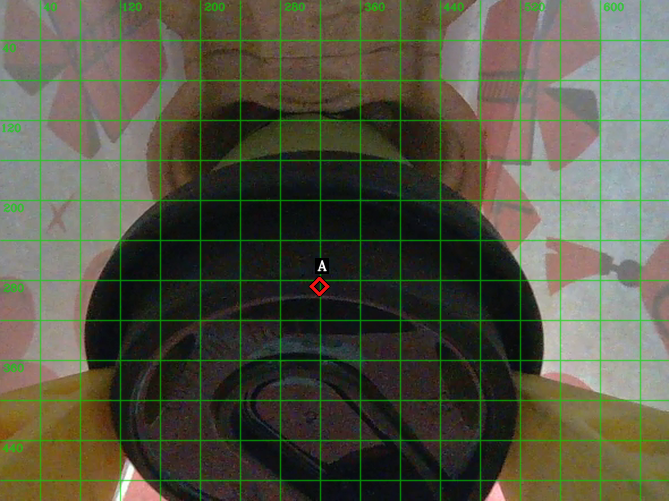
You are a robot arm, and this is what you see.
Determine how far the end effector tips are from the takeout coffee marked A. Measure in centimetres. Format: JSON {"estimate_cm": 4.0}
